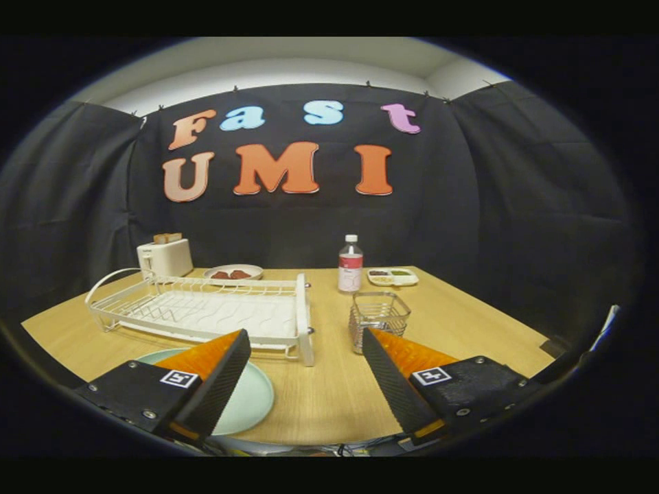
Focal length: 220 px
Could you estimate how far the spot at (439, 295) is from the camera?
0.558 m.
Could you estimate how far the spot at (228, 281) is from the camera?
0.498 m.
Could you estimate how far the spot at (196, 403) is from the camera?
0.052 m.
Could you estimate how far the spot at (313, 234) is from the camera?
0.866 m.
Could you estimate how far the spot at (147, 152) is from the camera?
0.776 m.
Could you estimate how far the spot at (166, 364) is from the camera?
0.073 m.
